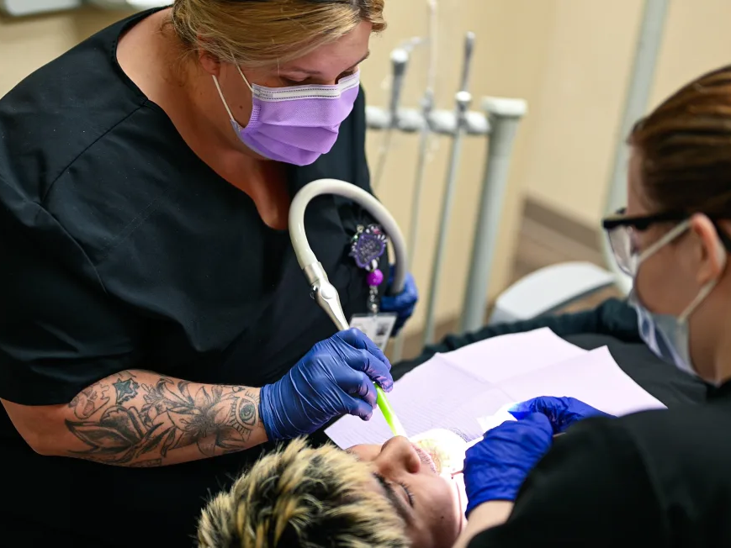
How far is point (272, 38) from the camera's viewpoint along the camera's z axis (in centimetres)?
113

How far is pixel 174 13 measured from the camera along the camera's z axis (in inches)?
48.7

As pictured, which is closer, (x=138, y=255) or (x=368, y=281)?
(x=138, y=255)

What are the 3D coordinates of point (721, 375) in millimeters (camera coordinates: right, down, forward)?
(396, 113, 887)

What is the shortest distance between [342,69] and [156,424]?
0.61 meters

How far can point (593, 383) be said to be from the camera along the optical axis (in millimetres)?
1556

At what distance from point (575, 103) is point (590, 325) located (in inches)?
84.5

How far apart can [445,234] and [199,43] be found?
0.96m

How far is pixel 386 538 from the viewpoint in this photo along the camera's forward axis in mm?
1020

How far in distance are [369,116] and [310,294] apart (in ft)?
1.81

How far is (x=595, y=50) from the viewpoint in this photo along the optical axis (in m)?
3.50

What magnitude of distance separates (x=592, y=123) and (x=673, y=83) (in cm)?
42

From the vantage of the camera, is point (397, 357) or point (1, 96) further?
point (397, 357)

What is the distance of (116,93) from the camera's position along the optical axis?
4.00 feet

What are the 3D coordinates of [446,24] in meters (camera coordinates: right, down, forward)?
(0.22, -0.68, 2.17)

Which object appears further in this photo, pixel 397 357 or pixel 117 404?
pixel 397 357

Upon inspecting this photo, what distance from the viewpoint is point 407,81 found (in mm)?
1956

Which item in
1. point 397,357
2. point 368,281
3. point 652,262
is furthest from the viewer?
point 397,357

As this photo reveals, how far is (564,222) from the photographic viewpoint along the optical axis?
13.0ft

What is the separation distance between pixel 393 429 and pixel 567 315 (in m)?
0.64

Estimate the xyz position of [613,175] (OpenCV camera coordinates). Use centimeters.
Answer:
(64, -25, 204)

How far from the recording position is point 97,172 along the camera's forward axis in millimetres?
1167

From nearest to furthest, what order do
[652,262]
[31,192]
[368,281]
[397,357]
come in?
[652,262], [31,192], [368,281], [397,357]
